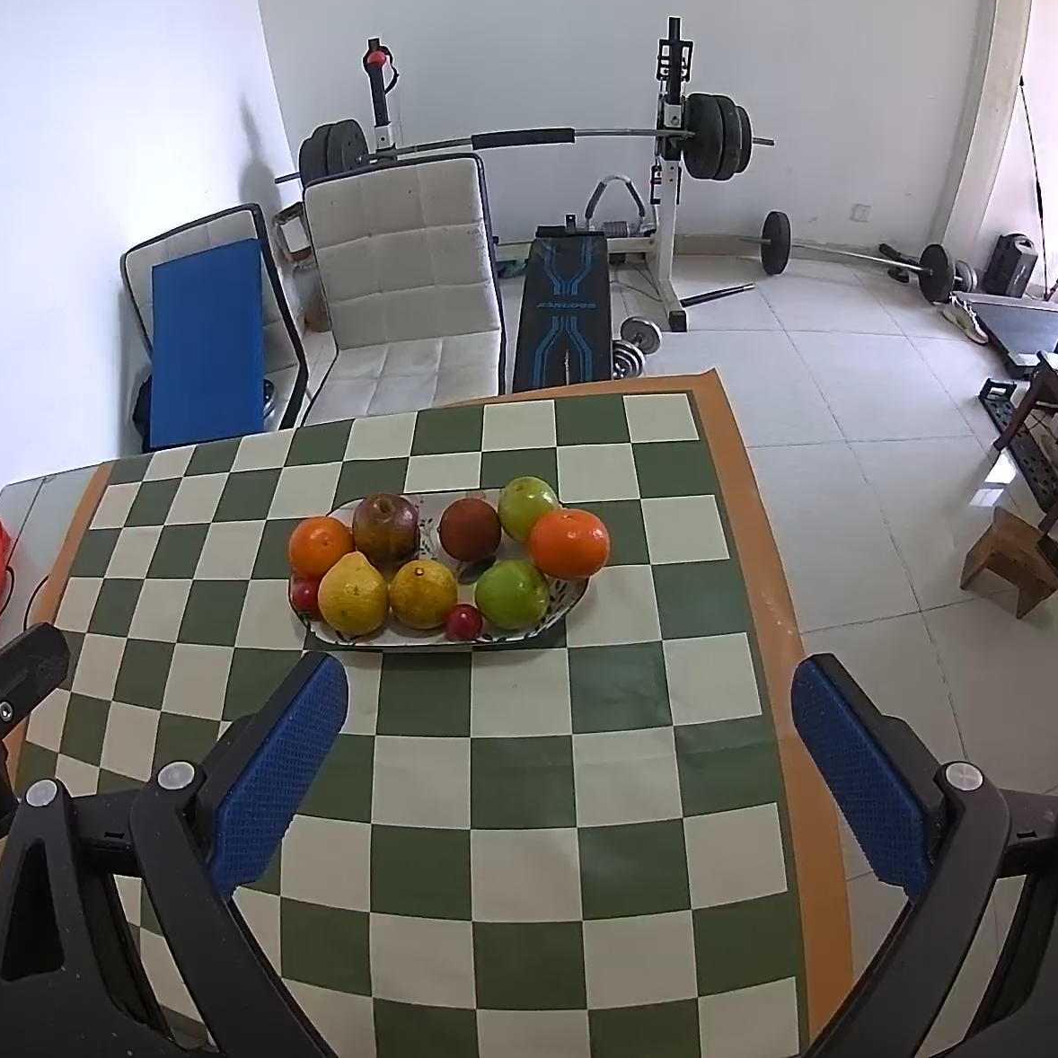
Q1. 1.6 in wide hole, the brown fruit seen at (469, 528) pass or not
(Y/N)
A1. N

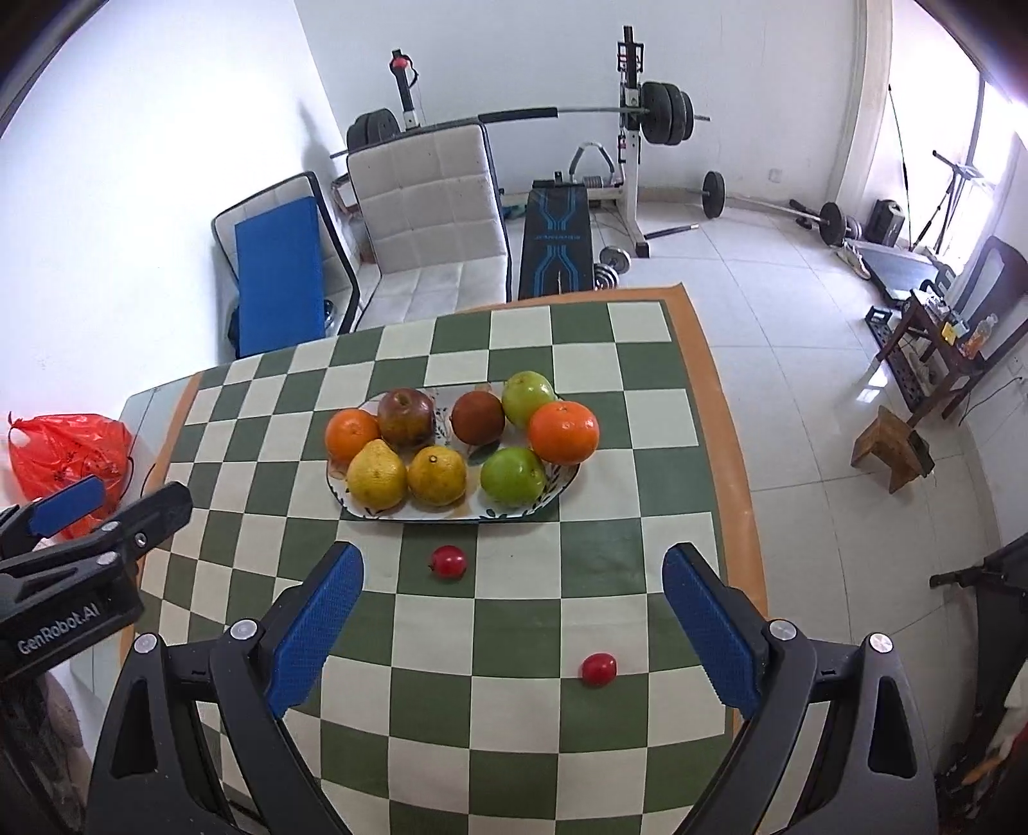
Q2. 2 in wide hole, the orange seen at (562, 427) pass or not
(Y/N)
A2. N

